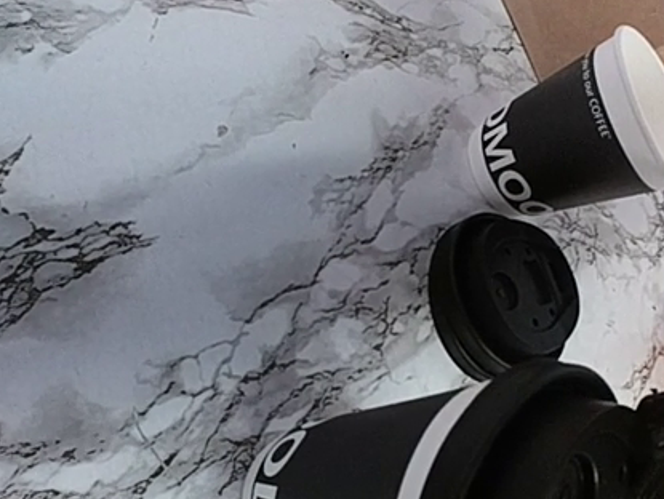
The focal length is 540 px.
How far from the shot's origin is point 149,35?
0.20 metres

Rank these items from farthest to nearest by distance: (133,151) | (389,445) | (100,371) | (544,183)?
(544,183) > (133,151) > (100,371) > (389,445)

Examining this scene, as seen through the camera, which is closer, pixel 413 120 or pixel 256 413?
pixel 256 413

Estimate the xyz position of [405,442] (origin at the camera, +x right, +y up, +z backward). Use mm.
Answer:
(17, -44, -118)

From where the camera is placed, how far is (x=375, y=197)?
25.2 cm

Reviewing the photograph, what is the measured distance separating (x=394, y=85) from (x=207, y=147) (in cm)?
11.9

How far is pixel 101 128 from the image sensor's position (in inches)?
7.24

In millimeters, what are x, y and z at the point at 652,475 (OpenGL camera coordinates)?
(75, -52, -104)

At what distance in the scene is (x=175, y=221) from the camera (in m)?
0.19

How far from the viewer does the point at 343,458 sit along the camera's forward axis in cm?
13.5

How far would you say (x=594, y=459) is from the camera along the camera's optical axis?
0.10 m

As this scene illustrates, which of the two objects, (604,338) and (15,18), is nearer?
(15,18)

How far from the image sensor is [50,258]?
6.42 inches

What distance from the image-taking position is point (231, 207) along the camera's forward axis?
207mm

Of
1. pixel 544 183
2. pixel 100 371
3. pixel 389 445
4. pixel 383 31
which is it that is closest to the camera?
pixel 389 445

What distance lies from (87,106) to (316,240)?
0.351 ft

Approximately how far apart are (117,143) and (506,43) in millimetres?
295

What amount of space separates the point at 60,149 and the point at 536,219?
0.27 meters

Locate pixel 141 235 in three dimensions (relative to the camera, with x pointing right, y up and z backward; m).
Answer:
(-0.067, 0.006, -0.184)

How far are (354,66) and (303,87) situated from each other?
0.04 m

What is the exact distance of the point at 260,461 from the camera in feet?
0.58

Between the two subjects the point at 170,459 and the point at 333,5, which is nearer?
the point at 170,459

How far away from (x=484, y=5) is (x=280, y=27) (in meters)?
0.20
